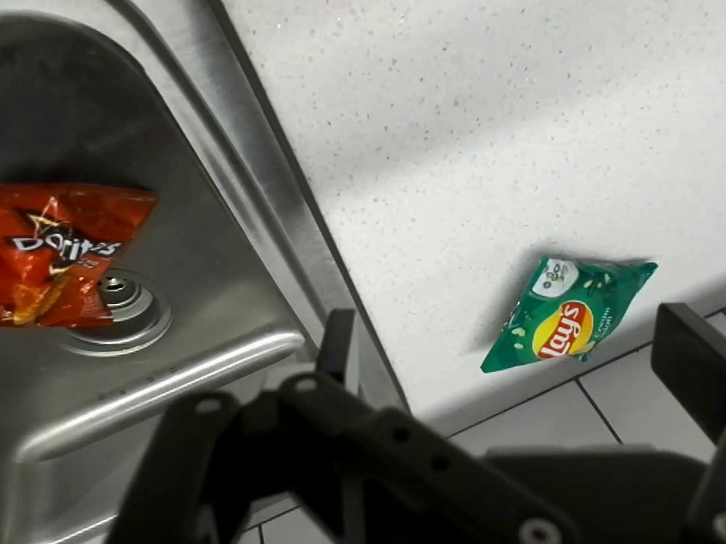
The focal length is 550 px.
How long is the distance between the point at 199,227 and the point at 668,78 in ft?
1.302

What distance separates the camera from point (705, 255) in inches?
21.55

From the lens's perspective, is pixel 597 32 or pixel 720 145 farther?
pixel 720 145

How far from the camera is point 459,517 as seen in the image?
0.073 m

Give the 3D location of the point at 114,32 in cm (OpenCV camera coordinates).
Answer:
(-11.5, -11.2, 26.5)

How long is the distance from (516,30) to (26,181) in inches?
14.51

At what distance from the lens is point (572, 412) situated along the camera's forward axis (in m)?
0.624

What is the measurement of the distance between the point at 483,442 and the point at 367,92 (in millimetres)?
457

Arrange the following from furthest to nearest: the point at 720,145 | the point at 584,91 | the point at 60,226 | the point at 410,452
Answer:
the point at 720,145, the point at 60,226, the point at 584,91, the point at 410,452

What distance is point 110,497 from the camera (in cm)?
57.6

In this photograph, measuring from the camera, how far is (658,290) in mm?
565

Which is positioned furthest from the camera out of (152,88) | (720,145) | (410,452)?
(720,145)

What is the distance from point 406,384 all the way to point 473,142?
0.870 feet

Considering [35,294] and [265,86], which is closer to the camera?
[265,86]

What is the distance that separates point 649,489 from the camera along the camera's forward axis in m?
0.083

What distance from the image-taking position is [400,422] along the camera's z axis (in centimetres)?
9.3

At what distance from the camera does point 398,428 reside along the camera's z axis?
0.092m

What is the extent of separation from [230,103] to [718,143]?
0.389 m

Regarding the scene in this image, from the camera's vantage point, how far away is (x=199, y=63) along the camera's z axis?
11.15 inches

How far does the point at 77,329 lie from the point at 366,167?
362mm

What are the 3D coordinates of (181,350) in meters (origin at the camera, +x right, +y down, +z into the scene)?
(-0.191, 0.083, 0.602)

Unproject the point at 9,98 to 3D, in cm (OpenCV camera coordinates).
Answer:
(-23.9, -11.8, 39.1)

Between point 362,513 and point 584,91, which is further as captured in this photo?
point 584,91
